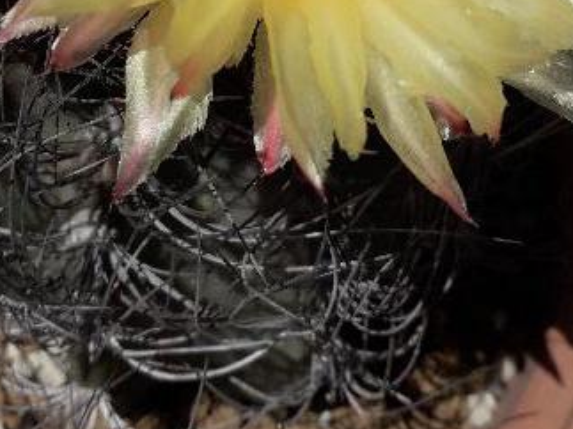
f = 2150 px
Need depth of the flower petal at (153, 109) from the camera. about 0.190 metres
The point at (171, 309) — depth? about 0.265 metres
From the camera, how far is the point at (251, 263)? about 0.248 metres
i need the depth for the point at (164, 87) about 0.190 metres
In this picture, how far from the camera is the point at (274, 204)? about 0.242 metres
